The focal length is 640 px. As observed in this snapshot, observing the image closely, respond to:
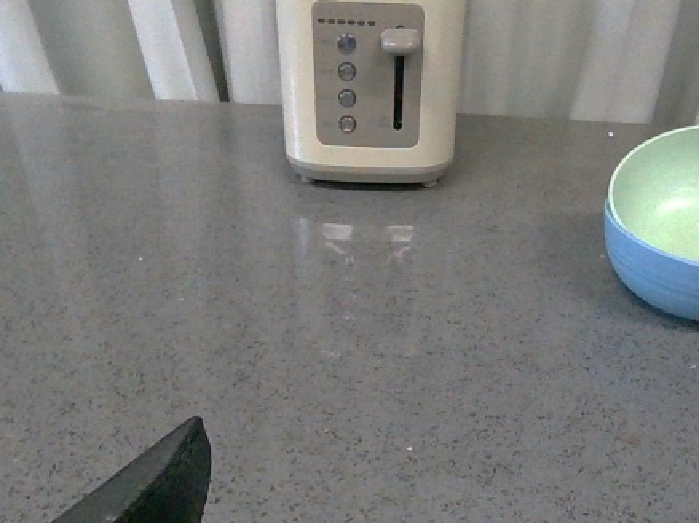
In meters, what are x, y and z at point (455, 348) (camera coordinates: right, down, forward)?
(0.062, 0.051, 0.366)

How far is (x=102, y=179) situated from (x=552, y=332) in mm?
427

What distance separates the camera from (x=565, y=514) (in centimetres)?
26.1

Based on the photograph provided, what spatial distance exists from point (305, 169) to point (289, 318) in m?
0.200

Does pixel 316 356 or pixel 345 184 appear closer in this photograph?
pixel 316 356

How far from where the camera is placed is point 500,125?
75.0cm

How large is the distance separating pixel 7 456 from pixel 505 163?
1.630ft

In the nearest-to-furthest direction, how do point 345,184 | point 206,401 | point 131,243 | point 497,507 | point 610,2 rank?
point 497,507 < point 206,401 < point 131,243 < point 345,184 < point 610,2

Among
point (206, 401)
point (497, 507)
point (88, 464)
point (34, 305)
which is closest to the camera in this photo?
point (497, 507)

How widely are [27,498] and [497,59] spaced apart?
0.655 meters

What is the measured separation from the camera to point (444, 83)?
1.704 ft

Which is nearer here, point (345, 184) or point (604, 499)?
point (604, 499)

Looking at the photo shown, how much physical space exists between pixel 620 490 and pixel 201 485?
236 millimetres

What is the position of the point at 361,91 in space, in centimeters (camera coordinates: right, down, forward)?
(1.1, -13.5, 52.0)

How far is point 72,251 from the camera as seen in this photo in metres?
0.477

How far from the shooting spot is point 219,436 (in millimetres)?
308

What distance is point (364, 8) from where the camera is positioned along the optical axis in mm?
489

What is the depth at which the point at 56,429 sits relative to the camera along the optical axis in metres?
0.316

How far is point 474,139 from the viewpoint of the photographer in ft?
2.307

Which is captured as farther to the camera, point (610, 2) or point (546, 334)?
point (610, 2)

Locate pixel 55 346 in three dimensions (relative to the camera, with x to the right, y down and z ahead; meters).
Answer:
(-0.167, 0.049, 0.376)

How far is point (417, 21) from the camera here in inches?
19.31

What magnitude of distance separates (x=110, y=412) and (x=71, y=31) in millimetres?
643
